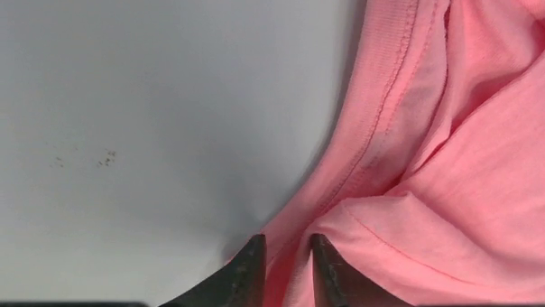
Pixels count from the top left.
> By how much should the gripper move forward to bring its tips level with the pink t-shirt at pixel [442, 187]?
0.7 inches
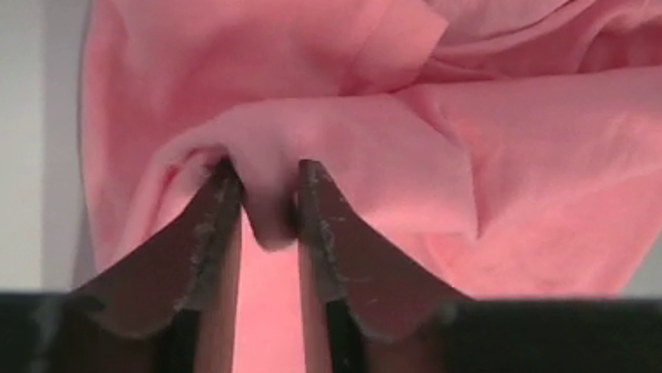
> By how much should the gripper move forward to bring its tips level with the pink t-shirt at pixel [508, 91]?
2.2 inches
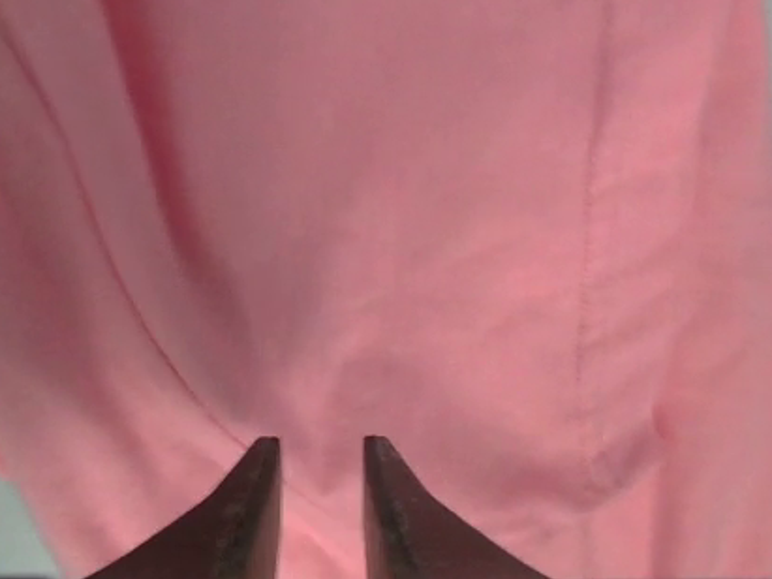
> By how much should the gripper move forward to bring its tips level with the wrinkled fabric at pixel [136, 192]?
1.3 inches
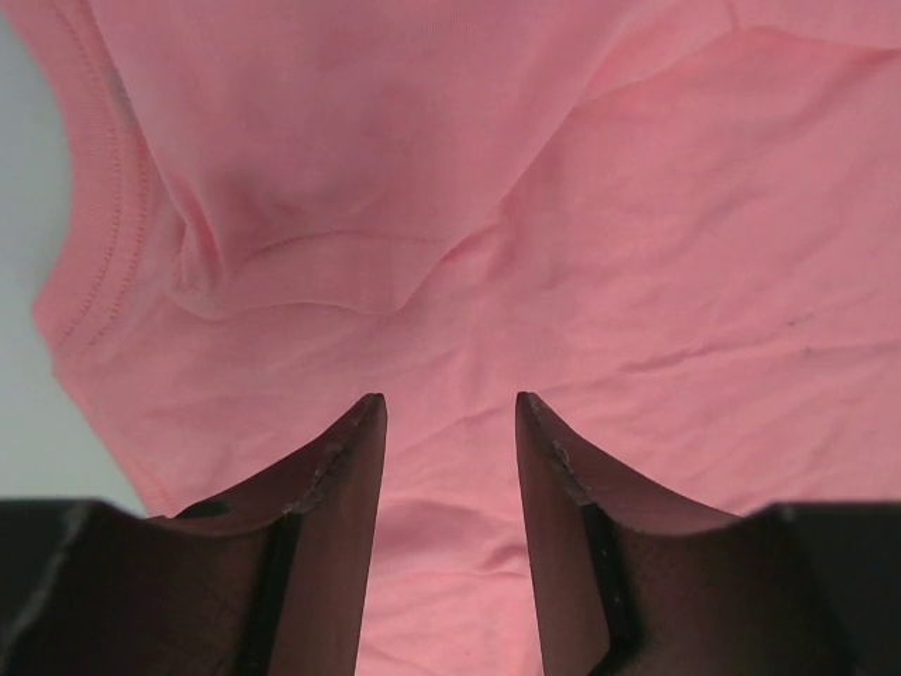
> By how much should the gripper move forward to bring its tips level with the pink t-shirt at pixel [621, 210]?
2.5 inches
